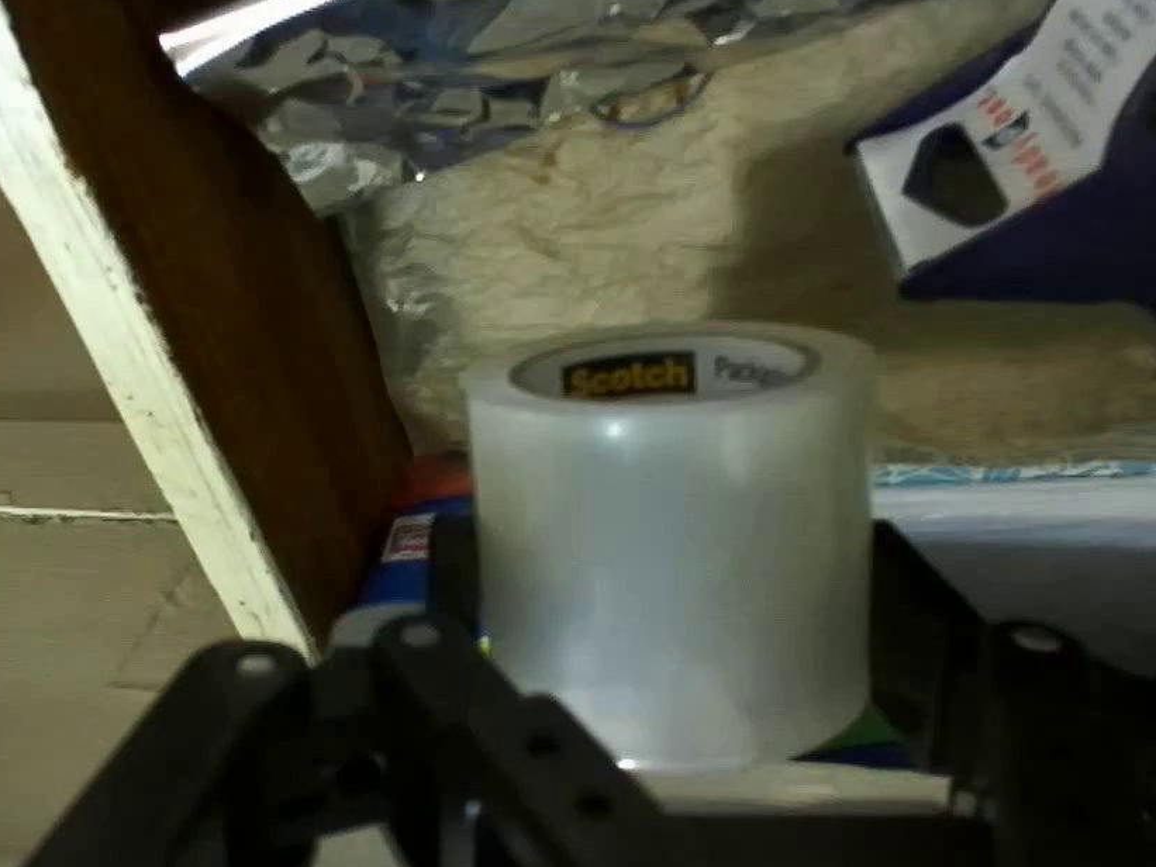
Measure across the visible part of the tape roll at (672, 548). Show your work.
Real size ≈ 5.4 cm
Opposite edges: (481, 563), (870, 534)
Apparent size = √((870 - 481)² + (563 - 534)²) = 390 px
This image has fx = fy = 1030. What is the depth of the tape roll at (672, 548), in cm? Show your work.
Distance from the camera = focal length × real size / apparent size = 1030 × 5.4 / 390 = 14.3 cm
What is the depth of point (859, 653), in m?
0.146
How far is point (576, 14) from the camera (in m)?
0.199
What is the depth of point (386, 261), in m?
0.274
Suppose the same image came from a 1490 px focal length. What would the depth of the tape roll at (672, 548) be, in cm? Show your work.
Distance from the camera = focal length × real size / apparent size = 1490 × 5.4 / 390 = 20.6 cm
